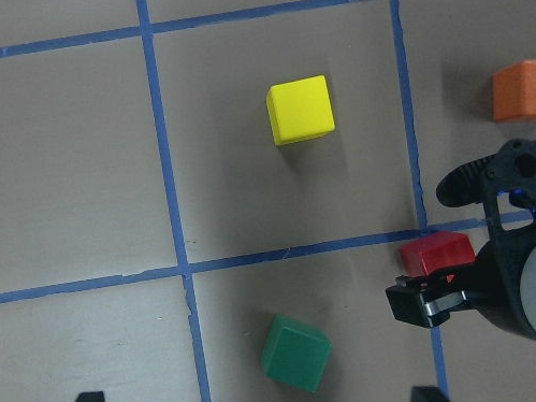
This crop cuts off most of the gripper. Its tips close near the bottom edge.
**How much distance separates the camera from the orange cube located at (524,87) (mm)? Just the number.**
444

**What is the vertical displacement of the orange cube located at (524,87) from the gripper axis in the gripper's own frame (mm)?**
up: 146

**Left of the end effector or right of it, where's the orange cube located at (524,87)?**
right

